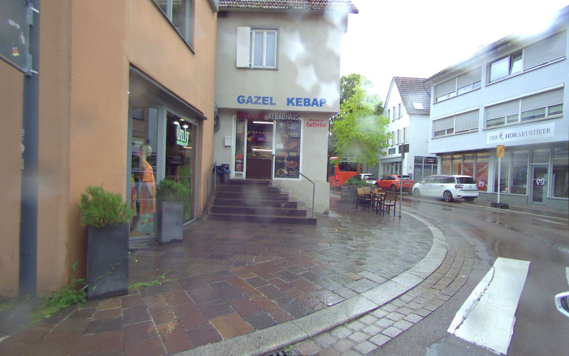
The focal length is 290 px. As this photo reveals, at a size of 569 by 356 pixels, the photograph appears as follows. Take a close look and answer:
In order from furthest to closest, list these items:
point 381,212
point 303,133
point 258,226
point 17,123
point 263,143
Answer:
1. point 263,143
2. point 381,212
3. point 303,133
4. point 258,226
5. point 17,123

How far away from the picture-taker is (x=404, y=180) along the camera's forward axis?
917 inches

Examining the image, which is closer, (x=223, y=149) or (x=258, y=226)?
(x=258, y=226)

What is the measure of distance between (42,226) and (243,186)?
6.16 meters

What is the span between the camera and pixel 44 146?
3.19 meters

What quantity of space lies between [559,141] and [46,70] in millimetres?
20225

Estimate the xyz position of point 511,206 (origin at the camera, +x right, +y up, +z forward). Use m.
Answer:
(11.41, -1.28, 14.81)

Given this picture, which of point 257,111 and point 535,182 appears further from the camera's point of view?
point 535,182

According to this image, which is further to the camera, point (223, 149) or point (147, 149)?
point (223, 149)

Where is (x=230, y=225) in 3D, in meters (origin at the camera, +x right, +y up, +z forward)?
(-1.56, -1.21, 8.13)

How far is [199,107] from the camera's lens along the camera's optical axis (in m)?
7.89

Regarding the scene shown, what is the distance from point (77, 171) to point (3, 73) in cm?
121

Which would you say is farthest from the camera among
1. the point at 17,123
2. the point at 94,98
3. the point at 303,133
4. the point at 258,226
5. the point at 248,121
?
the point at 248,121

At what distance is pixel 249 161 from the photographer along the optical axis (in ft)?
46.0

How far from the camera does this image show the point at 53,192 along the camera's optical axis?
3198mm

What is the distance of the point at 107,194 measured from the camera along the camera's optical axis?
3501 millimetres

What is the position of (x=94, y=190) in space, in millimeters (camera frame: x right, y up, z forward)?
(-2183, -117, 3315)

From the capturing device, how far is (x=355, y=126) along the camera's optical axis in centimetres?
1563

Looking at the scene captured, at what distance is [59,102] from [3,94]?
594mm

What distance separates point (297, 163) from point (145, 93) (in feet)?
19.2

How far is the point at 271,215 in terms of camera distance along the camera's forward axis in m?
8.11

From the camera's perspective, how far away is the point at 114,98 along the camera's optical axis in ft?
13.3

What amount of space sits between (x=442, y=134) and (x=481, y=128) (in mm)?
3682
